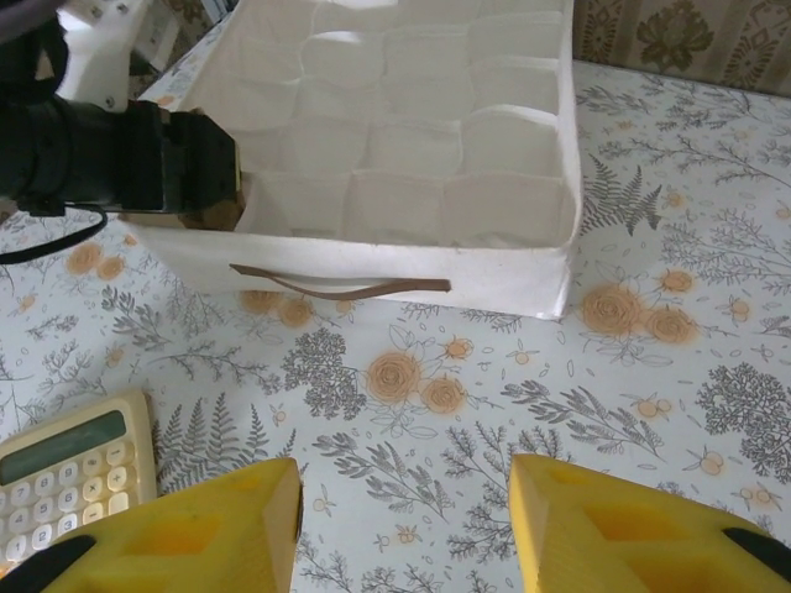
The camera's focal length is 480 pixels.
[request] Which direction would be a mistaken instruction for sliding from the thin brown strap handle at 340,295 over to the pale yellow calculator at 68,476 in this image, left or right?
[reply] right
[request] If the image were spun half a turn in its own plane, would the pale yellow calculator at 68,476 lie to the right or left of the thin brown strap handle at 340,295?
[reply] right
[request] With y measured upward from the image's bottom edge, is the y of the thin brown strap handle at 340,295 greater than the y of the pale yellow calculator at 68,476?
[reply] yes
